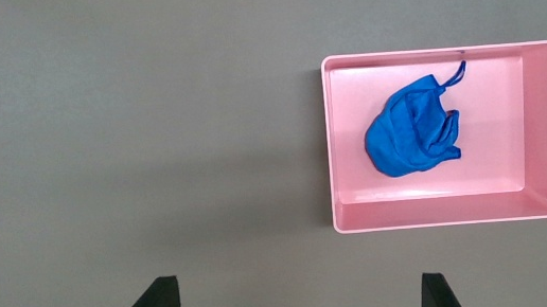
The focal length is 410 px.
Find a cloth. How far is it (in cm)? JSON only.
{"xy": [411, 137], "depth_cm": 61.4}
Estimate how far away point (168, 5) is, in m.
0.62
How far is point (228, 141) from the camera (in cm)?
64.4
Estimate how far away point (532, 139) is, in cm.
61.4
